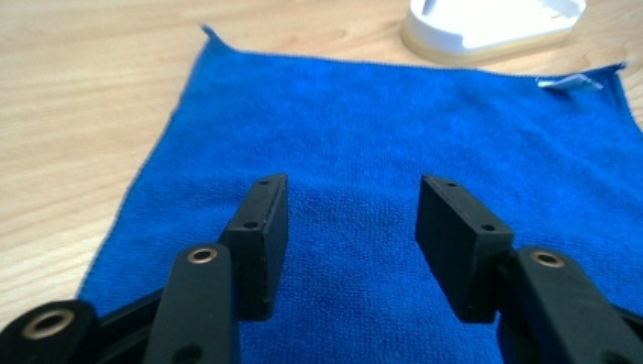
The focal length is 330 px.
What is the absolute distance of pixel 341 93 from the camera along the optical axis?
21.7cm

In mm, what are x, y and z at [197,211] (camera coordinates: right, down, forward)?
(-59, 14, 156)

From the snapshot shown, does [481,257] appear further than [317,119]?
No

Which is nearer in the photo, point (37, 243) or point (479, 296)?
point (479, 296)

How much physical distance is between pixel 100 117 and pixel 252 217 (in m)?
0.160

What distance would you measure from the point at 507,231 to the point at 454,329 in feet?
0.273

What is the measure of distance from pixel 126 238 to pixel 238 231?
0.101 metres

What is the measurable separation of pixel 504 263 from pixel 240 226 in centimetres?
5.8

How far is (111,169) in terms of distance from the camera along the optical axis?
16.5 centimetres

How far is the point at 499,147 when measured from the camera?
199 mm

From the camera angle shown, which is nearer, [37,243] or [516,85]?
[37,243]

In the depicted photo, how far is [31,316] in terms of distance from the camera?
0.174ft

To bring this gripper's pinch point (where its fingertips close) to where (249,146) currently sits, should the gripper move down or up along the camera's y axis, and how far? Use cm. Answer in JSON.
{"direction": "up", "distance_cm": 2.7}

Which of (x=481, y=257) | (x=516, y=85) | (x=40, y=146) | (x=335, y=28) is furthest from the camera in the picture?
(x=335, y=28)

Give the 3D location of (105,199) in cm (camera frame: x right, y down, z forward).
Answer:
(-10.3, 0.8, 15.5)

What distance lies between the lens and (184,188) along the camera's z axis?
0.162 m

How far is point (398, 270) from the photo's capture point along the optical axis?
147 millimetres

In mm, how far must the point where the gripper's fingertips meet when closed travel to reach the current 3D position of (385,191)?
63

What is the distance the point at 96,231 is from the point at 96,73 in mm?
118

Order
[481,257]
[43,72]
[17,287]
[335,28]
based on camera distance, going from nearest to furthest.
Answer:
[481,257]
[17,287]
[43,72]
[335,28]

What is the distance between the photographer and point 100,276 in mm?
133

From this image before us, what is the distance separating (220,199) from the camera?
161 millimetres

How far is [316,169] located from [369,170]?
29mm

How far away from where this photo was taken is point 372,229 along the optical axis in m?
0.158

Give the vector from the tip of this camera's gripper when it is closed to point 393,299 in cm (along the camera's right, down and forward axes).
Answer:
(2.1, 4.2, 2.6)

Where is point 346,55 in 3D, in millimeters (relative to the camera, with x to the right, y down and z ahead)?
(18, -95, 246)

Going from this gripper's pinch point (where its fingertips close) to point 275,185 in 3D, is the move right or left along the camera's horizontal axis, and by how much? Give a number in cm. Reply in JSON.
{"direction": "left", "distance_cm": 2.3}
